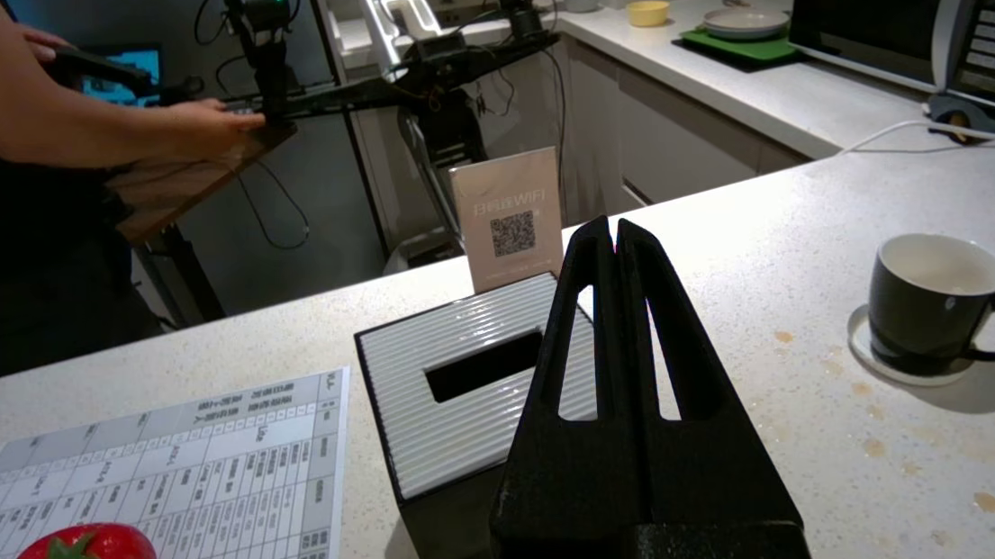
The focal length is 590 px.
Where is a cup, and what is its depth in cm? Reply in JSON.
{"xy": [936, 302], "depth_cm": 43.9}
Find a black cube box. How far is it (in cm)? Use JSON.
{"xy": [462, 371], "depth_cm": 32.2}
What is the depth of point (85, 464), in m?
0.471
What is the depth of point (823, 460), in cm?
43.6
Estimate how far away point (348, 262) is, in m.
1.887
